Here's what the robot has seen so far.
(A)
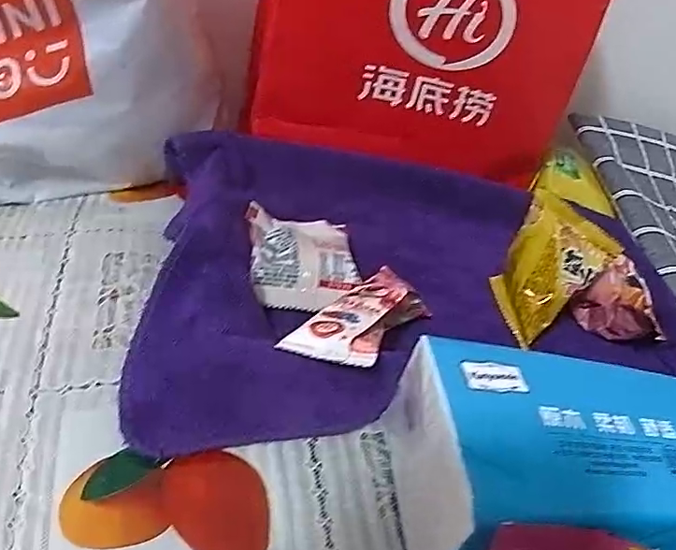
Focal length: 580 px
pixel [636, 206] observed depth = 45 centimetres.
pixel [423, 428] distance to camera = 21 centimetres.
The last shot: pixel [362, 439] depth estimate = 25 centimetres.
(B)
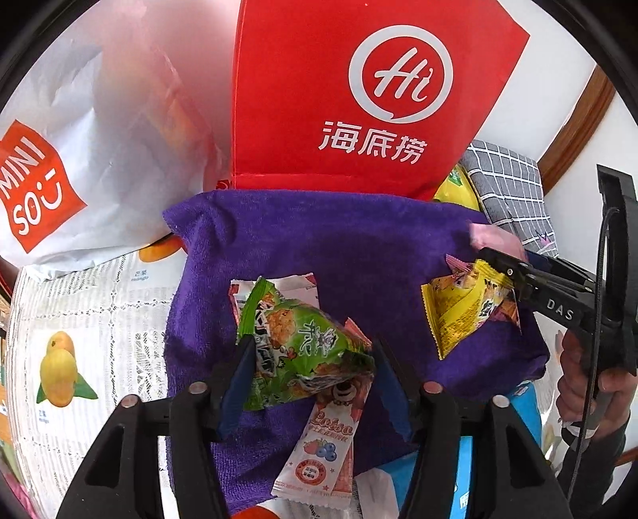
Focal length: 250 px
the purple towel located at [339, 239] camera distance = 22 centimetres.
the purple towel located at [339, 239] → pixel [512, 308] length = 18 centimetres.
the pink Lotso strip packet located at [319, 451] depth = 10 centimetres.
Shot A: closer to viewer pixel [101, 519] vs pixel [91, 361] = Pixel [101, 519].
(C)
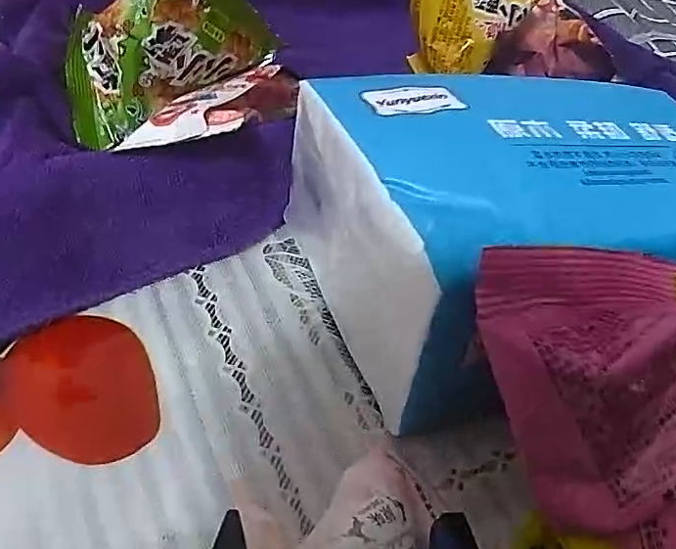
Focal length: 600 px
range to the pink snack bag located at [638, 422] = 11 centimetres.
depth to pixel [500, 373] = 11 centimetres.
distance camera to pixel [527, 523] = 14 centimetres.
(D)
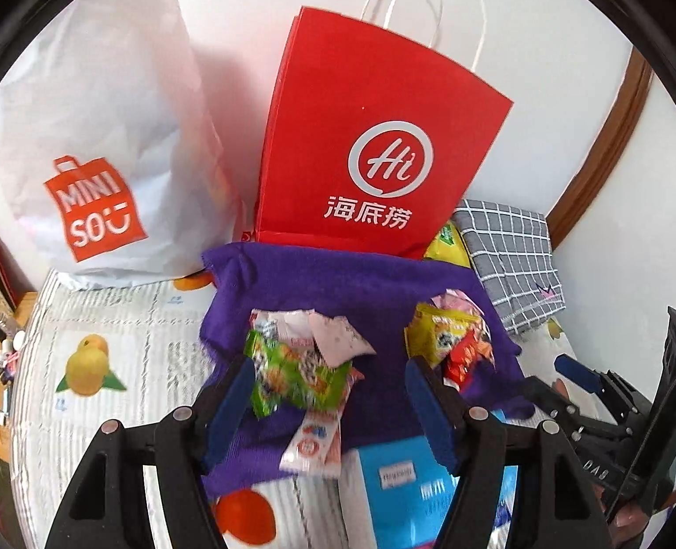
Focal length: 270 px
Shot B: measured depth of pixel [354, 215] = 22 centimetres.
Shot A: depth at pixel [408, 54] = 37 centimetres.
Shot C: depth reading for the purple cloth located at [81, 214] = 16 centimetres.
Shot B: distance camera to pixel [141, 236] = 16 centimetres.
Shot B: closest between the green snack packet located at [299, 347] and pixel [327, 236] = The green snack packet located at [299, 347].
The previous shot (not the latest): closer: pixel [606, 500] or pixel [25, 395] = Pixel [606, 500].
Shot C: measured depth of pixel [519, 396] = 11 centimetres.
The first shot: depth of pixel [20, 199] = 34 centimetres.
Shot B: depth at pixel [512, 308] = 17 centimetres.
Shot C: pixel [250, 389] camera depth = 16 centimetres.
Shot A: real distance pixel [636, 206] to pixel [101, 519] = 46 centimetres.
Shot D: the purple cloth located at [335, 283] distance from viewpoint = 31 centimetres.
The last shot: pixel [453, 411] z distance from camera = 7 centimetres.
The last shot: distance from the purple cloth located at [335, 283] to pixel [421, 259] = 13 centimetres.
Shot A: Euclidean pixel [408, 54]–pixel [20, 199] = 27 centimetres.
